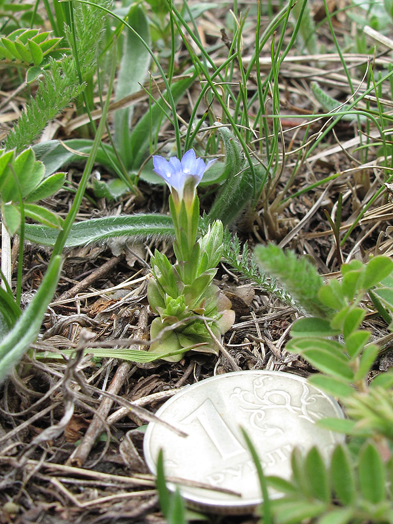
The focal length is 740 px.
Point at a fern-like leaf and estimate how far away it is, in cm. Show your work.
Pixel: (46, 103)
Edge pixels: (11, 149), (73, 63)
Apparent size = sqrt((73 - 11)**2 + (149 - 63)**2) = 106 px
Actual size ~ 1.4 cm
Distance from the camera = focal length * actual size / apparent size = 740 * 1.4 / 106 = 9.8 cm
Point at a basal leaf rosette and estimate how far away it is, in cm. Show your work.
Pixel: (190, 325)
Edge pixels: (150, 338), (231, 305)
Apparent size = sqrt((231 - 150)**2 + (338 - 305)**2) = 87 px
Actual size ~ 1.0 cm
Distance from the camera = focal length * actual size / apparent size = 740 * 1.0 / 87 = 8.5 cm
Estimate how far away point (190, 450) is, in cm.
7.6
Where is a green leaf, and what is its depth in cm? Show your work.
Pixel: (130, 78)
Edge pixels: (125, 166), (139, 6)
Apparent size = sqrt((139 - 125)**2 + (166 - 6)**2) = 161 px
Actual size ~ 2.6 cm
Distance from the camera = focal length * actual size / apparent size = 740 * 2.6 / 161 = 12.0 cm
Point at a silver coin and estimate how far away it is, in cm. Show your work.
Pixel: (224, 441)
Edge pixels: (149, 467), (334, 400)
Apparent size = sqrt((334 - 149)**2 + (467 - 400)**2) = 197 px
Actual size ~ 2.1 cm
Distance from the camera = focal length * actual size / apparent size = 740 * 2.1 / 197 = 7.9 cm
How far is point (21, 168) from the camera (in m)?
0.081
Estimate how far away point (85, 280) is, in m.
0.099
